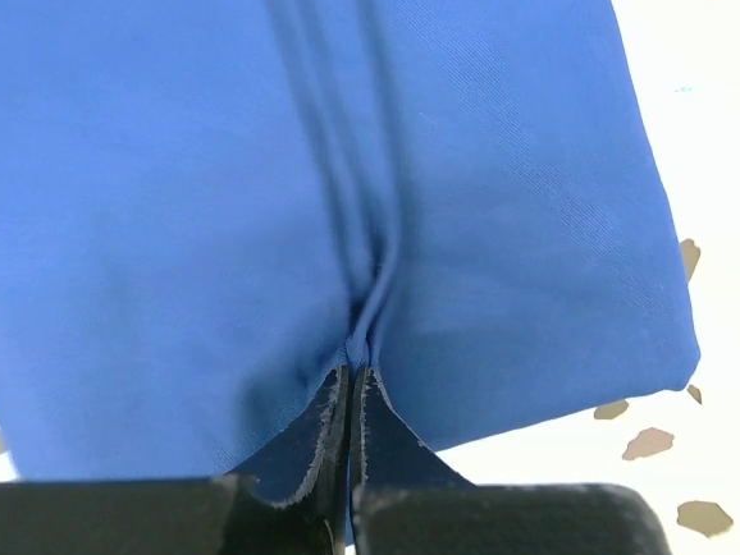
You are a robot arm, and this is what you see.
<question>What's the distance to the point at (163, 450) from the camera position, in millimetres?</question>
<answer>182 mm</answer>
<question>Please tell me the depth of the point at (348, 14) as seen from the camera. Give it in millimetres.</question>
<answer>161 mm</answer>
<question>Could you estimate how far the point at (651, 468) is from the camera, in millimetres?</question>
<answer>190 mm</answer>
<question>what is distance of the point at (602, 165) to the camera
Give it in millimetres.</question>
<answer>159 mm</answer>
<question>I want to know how far the point at (210, 304) is from the camera. Give it in millimetres.</question>
<answer>179 mm</answer>
<question>Depth to the point at (508, 325), please. Give it in millimetres.</question>
<answer>167 mm</answer>
<question>Is distance camera to the point at (731, 239) smaller than 220 mm?</question>
<answer>Yes</answer>
